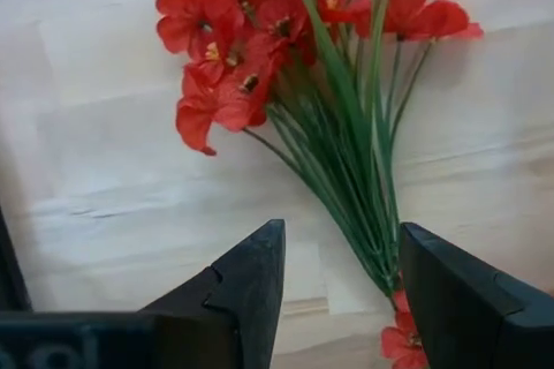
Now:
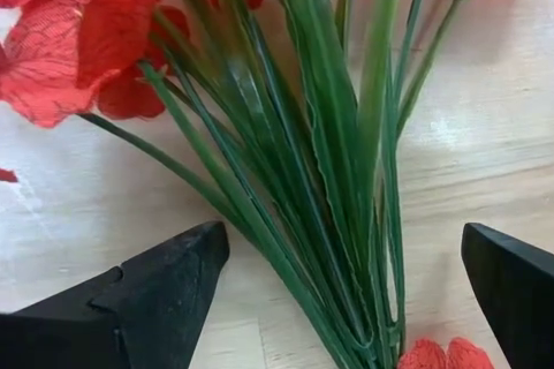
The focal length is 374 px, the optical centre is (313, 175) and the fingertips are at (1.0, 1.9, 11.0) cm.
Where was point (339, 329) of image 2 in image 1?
[362, 243]
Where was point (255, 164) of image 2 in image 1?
[316, 150]
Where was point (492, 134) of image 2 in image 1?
[458, 130]
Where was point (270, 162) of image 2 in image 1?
[324, 148]
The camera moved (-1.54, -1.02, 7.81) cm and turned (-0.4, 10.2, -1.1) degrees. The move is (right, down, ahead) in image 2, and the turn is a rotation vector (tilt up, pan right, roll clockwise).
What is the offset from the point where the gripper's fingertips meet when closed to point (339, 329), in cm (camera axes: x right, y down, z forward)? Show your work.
Same point in image 1: (362, 243)
Lens distortion: small
Without the rotation = (362, 243) rotated by (0.4, -10.2, 1.1) degrees = (294, 240)
Disparity in y = 240 - 329 = -89 px
Pixels from centre = 240 - 175 = 65 px
Depth = (focal length * move down - pixels from centre * move ahead) / disparity = (374 * (-1.02) - 65 * 7.81) / (-89) = (-381.48 - 507.65) / (-89) = -889.13 / (-89) = 10.0 cm
Right of the camera = (x - centre x) * depth / focal length = (339 - 313) * 10.0 / 374 = 0.7 cm
Down from the camera = (y - centre y) * depth / focal length = (329 - 175) * 10.0 / 374 = 4.1 cm
Offset = (right, down, depth) - fingertips = (0.7, 4.1, 10.0) - (1.0, 1.9, 11.0) = (-0.3, 2.2, -1.0) cm
Between the fingers? maybe
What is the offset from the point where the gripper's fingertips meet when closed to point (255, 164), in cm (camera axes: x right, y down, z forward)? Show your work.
Same point in image 1: (316, 150)
Lens distortion: small
Without the rotation = (316, 150) rotated by (0.4, -10.2, 1.1) degrees = (249, 146)
Disparity in y = 146 - 164 = -18 px
Pixels from centre = 146 - 175 = -29 px
Depth = (focal length * move down - pixels from centre * move ahead) / disparity = (374 * (-1.02) - (-29) * 7.81) / (-18) = (-381.48 - (-226.49)) / (-18) = -154.99 / (-18) = 8.6 cm
Right of the camera = (x - centre x) * depth / focal length = (255 - 313) * 8.6 / 374 = -1.3 cm
Down from the camera = (y - centre y) * depth / focal length = (164 - 175) * 8.6 / 374 = -0.3 cm
Offset = (right, down, depth) - fingertips = (-1.3, -0.3, 8.6) - (1.0, 1.9, 11.0) = (-2.3, -2.2, -2.4) cm
Between the fingers? no
